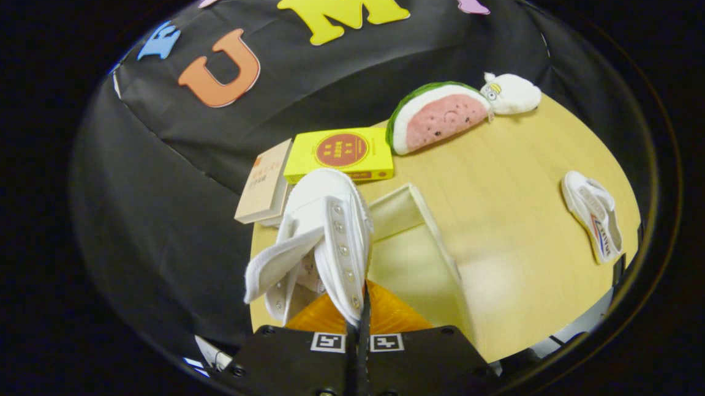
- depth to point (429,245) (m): 0.33
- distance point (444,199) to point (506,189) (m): 0.14
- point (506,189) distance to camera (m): 0.31
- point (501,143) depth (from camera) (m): 0.37
